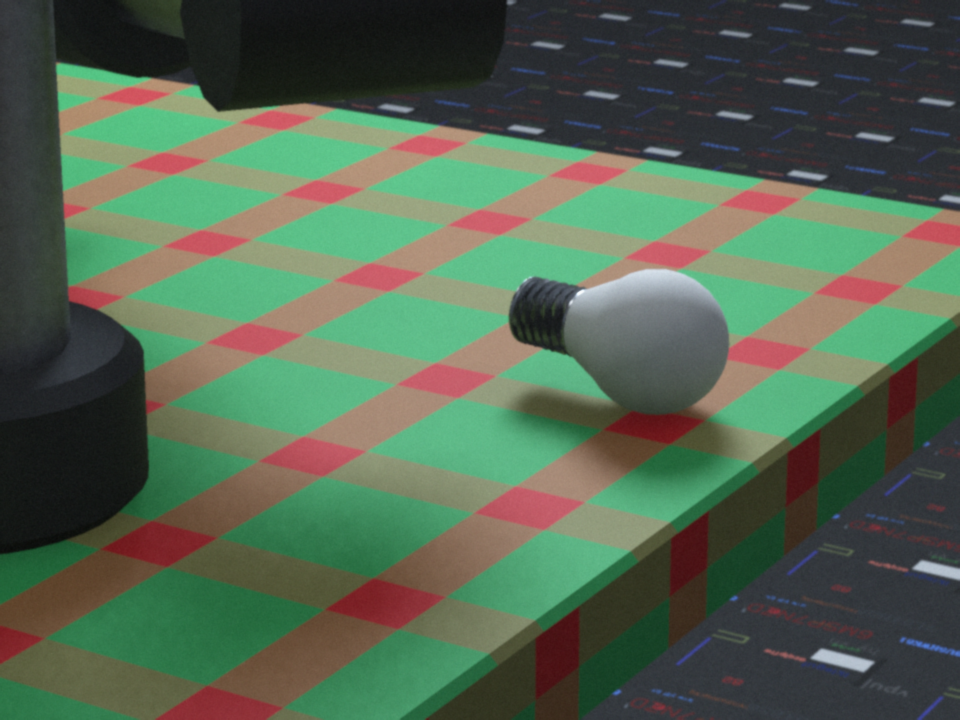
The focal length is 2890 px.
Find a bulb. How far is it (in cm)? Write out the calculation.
Pixel: (630, 335)
Endpoints: (619, 279), (619, 403)
Apparent size = 403 − 279 = 124 px
Actual size ≈ 2.9 cm
Distance from the camera = focal length × actual size / apparent size = 2890 × 2.9 / 124 = 67.6 cm
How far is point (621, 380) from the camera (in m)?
0.66
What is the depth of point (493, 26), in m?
0.65
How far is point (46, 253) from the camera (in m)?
0.60
